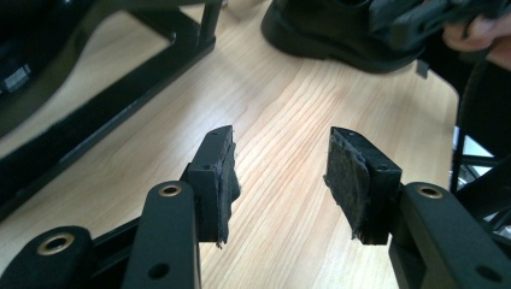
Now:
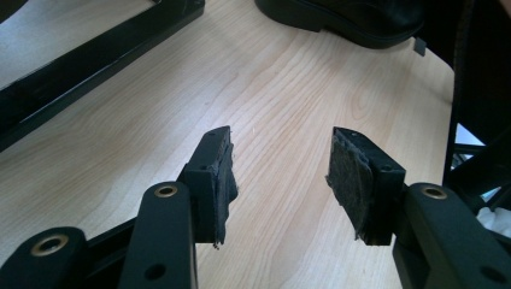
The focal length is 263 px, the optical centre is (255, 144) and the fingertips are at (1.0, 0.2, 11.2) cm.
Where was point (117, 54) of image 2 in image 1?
[136, 94]
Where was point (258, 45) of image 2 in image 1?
[266, 76]
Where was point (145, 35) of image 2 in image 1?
[161, 75]
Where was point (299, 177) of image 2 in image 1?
[307, 208]
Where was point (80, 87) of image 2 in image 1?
[105, 128]
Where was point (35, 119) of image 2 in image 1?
[67, 160]
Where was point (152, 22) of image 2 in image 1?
[167, 61]
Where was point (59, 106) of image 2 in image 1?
[86, 147]
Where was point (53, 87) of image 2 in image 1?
[83, 129]
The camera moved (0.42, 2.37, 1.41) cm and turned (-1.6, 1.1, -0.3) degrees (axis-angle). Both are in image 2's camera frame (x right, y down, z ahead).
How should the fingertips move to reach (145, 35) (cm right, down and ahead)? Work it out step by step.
In image 1: (161, 75)
Lens distortion: small
Without the rotation = (161, 75) rotated by (1.6, -1.1, 0.3) degrees = (155, 66)
Shift in y = 66 - 35 = 31 px
Pixels from centre = 66 - 144 = -78 px
Depth = (focal length · move down - pixels from centre · move ahead) / shift = (263 · 2.37 - (-78) · 1.41) / 31 = (623.31 - (-109.98)) / 31 = 733.29 / 31 = 23.7 cm
Right of the camera ≈ -10.0 cm
Down from the camera ≈ -9.9 cm
From the fingertips = (right, down, depth) - fingertips = (-10.0, -9.9, 23.7) - (1.0, 0.2, 11.2) = (-11.0, -10.1, 12.5) cm
Between the fingers? no
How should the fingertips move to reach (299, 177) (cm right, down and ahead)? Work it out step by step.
In image 1: (307, 208)
Lens distortion: small
Without the rotation = (307, 208) rotated by (1.6, -1.1, 0.3) degrees = (301, 200)
Shift in y = 200 - 177 = 23 px
Pixels from centre = 200 - 144 = 56 px
Depth = (focal length · move down - pixels from centre · move ahead) / shift = (263 · 2.37 - 56 · 1.41) / 23 = (623.31 - 78.96) / 23 = 544.35 / 23 = 23.7 cm
Right of the camera = (x - centre x) · depth / focal length = (299 - 255) · 23.7 / 263 = 4.0 cm
Down from the camera = (y - centre y) · depth / focal length = (177 - 144) · 23.7 / 263 = 3.0 cm
From the fingertips = (right, down, depth) - fingertips = (4.0, 3.0, 23.7) - (1.0, 0.2, 11.2) = (3.0, 2.8, 12.5) cm
Between the fingers? no
